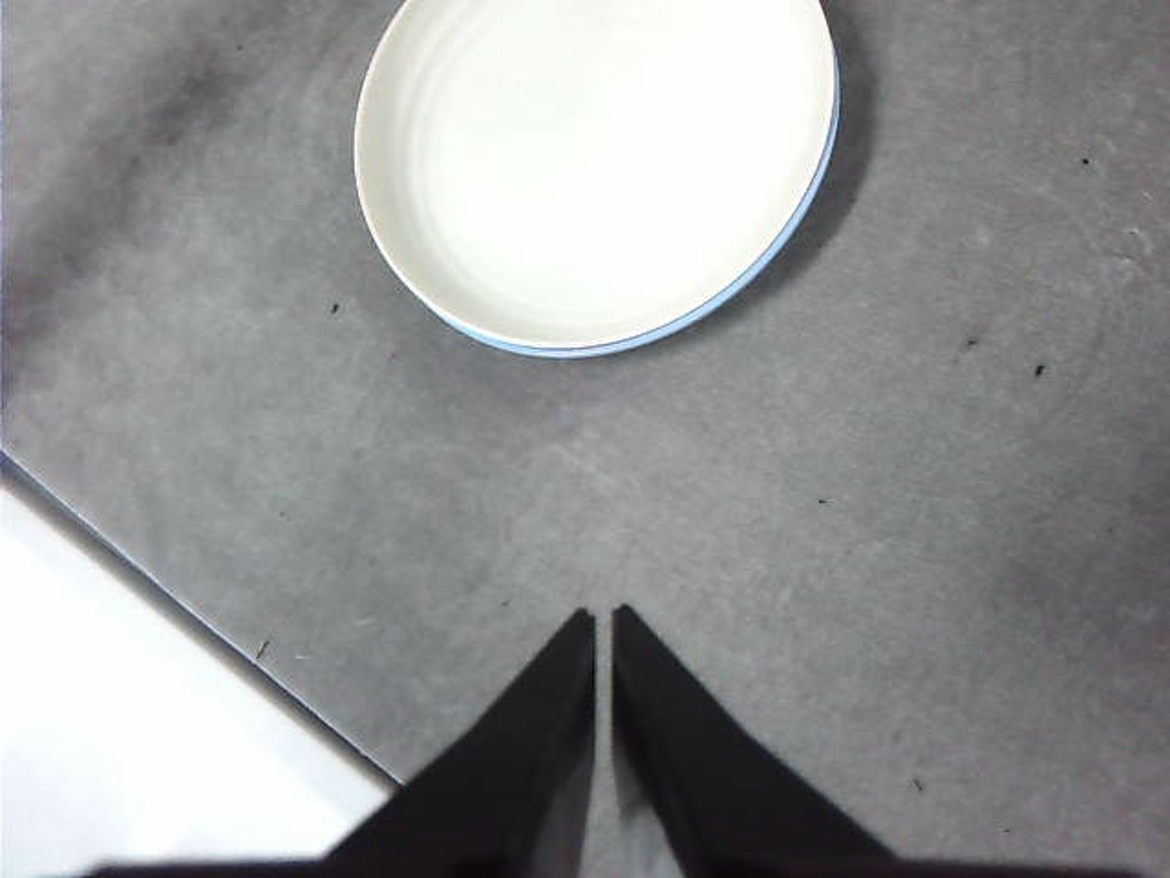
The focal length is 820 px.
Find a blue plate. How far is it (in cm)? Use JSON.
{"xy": [777, 247], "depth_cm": 30.4}
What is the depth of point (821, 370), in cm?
31.3
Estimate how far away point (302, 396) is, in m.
0.385
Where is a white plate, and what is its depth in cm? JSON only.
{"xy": [596, 161], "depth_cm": 36.1}
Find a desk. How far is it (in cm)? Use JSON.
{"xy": [951, 547], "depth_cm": 28.5}
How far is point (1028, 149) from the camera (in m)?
0.310
